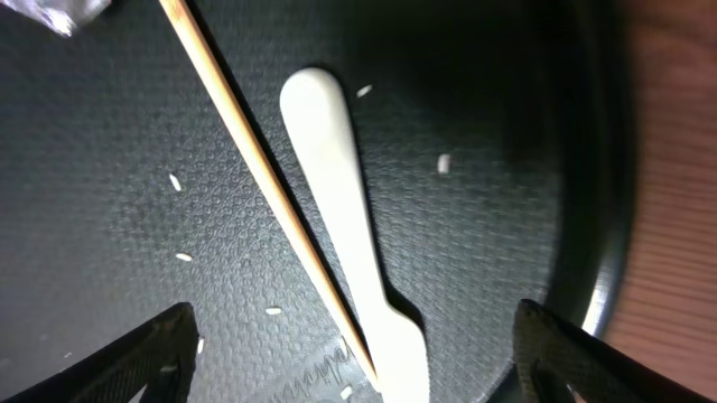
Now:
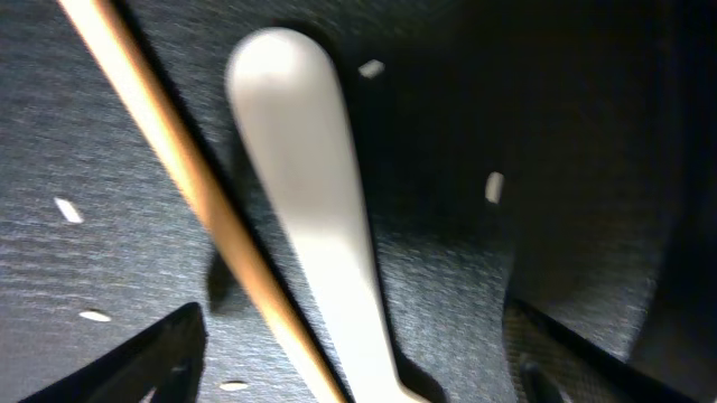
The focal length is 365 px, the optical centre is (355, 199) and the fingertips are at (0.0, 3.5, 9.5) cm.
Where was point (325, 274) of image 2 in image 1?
[337, 225]
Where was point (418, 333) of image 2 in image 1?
[401, 269]
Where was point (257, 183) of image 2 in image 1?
[293, 163]
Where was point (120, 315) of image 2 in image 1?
[199, 256]
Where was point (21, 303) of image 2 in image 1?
[139, 248]
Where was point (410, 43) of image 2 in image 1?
[385, 73]
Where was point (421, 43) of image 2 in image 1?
[393, 73]
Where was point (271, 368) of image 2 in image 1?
[300, 297]
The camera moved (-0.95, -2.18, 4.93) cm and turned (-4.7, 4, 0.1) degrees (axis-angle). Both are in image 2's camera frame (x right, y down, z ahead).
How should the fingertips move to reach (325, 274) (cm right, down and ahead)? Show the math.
Match in image 1: (337, 225)
Lens distortion: small
Corrected for the turn = (337, 225) rotated by (4.7, -4, -0.1) degrees = (311, 195)
Shift in y = 195 - 274 = -79 px
Pixels from centre = 195 - 199 = -4 px
Depth = (focal length * move down - pixels from centre * move ahead) / shift = (365 * (-2.18) - (-4) * 4.93) / (-79) = (-795.7 - (-19.72)) / (-79) = -775.98 / (-79) = 9.8 cm
Right of the camera = (x - centre x) * depth / focal length = (325 - 355) * 9.8 / 365 = -0.8 cm
Down from the camera = (y - centre y) * depth / focal length = (274 - 199) * 9.8 / 365 = 2.0 cm
From the fingertips = (right, down, depth) - fingertips = (-0.8, 2.0, 9.8) - (0.0, 3.5, 9.5) = (-0.8, -1.5, 0.3) cm
If I closed now, would that point be between the fingertips? maybe
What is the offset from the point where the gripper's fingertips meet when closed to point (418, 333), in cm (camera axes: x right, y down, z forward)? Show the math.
Match in image 1: (401, 269)
Lens distortion: small
Corrected for the turn = (401, 269) rotated by (4.7, -4, -0.1) degrees = (375, 238)
Shift in y = 238 - 333 = -95 px
Pixels from centre = 238 - 199 = 39 px
Depth = (focal length * move down - pixels from centre * move ahead) / shift = (365 * (-2.18) - 39 * 4.93) / (-95) = (-795.7 - 192.27) / (-95) = -987.97 / (-95) = 10.4 cm
Right of the camera = (x - centre x) * depth / focal length = (418 - 355) * 10.4 / 365 = 1.8 cm
Down from the camera = (y - centre y) * depth / focal length = (333 - 199) * 10.4 / 365 = 3.8 cm
From the fingertips = (right, down, depth) - fingertips = (1.8, 3.8, 10.4) - (0.0, 3.5, 9.5) = (1.8, 0.3, 0.9) cm
If I closed now, would that point be between the fingertips? maybe
